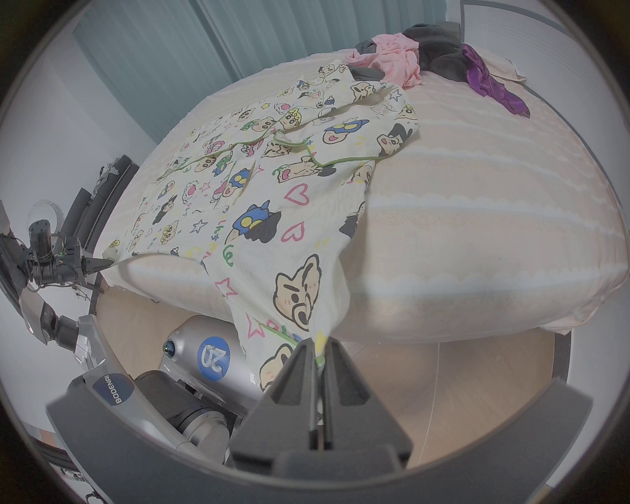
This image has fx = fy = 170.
Prompt: What is the distance between the camera and the spot at pixel 441,119? Answer in a sentence.
Response: The distance between the lens and the spot at pixel 441,119 is 17.6cm.

Prompt: Estimate, in the real 3D scene, the distance from the spot at pixel 418,192 to the spot at pixel 356,255. Answer in a sentence.
Response: A straight line from the spot at pixel 418,192 to the spot at pixel 356,255 would be 8.7cm long.

Prompt: Going by depth from the camera, is the spot at pixel 356,255 the nearer one relative to the spot at pixel 242,219? True or false?
Response: True

Prompt: Does the spot at pixel 299,181 lie beyond 7.3cm of the camera? True or false?
Response: True

